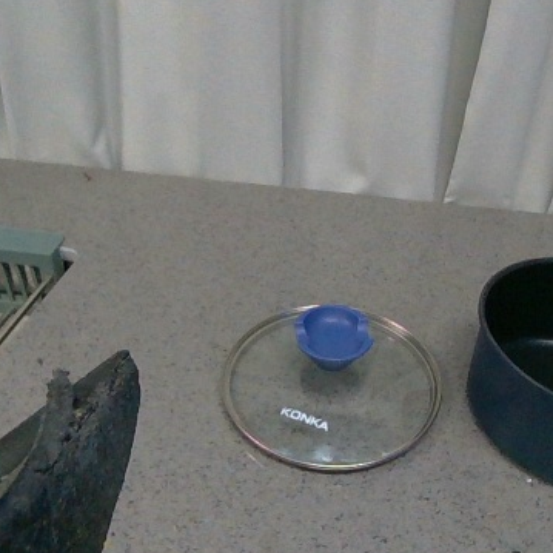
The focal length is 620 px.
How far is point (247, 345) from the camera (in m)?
0.509
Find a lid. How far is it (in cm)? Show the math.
Location: (322, 413)
Opposite edges: (224, 388), (439, 388)
Apparent size = 439 - 224 = 215 px
Physical size: about 16.7 cm
Depth = focal length * physical size / apparent size = 620 * 16.7 / 215 = 48.2 cm
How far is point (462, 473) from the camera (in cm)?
41.8
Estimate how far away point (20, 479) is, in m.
0.069
